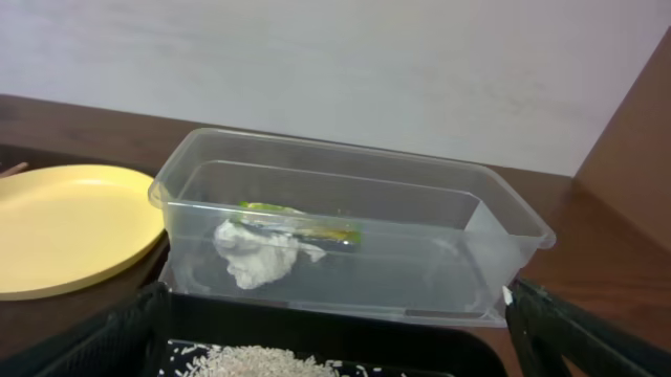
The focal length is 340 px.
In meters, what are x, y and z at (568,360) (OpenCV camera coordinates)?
(0.046, 0.034, 0.065)

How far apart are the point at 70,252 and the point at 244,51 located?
1.249 feet

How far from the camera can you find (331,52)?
550 millimetres

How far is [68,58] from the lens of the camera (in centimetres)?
53.8

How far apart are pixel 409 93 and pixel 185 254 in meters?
0.460

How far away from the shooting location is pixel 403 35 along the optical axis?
1.774 ft

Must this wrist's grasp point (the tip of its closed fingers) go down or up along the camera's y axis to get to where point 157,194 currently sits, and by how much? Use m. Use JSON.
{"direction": "up", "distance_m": 0.030}

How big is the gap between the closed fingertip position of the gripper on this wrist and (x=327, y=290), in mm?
195

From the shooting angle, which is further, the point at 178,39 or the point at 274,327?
the point at 178,39

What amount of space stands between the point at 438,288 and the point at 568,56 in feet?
1.686

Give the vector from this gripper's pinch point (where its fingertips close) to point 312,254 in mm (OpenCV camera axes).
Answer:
(-15, 18, 167)

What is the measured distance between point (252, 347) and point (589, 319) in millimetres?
237

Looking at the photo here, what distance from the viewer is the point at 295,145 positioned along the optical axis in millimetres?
344

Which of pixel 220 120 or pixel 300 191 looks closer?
pixel 300 191

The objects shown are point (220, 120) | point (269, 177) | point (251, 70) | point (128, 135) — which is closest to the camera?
point (269, 177)

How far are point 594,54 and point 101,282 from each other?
0.759 meters

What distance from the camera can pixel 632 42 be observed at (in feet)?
1.836

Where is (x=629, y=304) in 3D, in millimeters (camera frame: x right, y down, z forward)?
(331, 131, 376)

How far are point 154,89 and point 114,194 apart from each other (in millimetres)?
267

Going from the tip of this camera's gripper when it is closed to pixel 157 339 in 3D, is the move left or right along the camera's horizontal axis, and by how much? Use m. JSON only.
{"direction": "left", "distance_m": 0.047}

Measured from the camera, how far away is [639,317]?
1.180 feet

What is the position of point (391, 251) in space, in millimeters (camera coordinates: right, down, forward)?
(46, 51, 265)

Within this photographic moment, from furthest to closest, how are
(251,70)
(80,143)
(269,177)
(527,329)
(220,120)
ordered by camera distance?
(220,120)
(251,70)
(80,143)
(269,177)
(527,329)

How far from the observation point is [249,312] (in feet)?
0.809

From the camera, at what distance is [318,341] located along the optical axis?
0.838 feet

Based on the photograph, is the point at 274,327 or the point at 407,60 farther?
the point at 407,60

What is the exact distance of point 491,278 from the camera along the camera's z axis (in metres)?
0.292
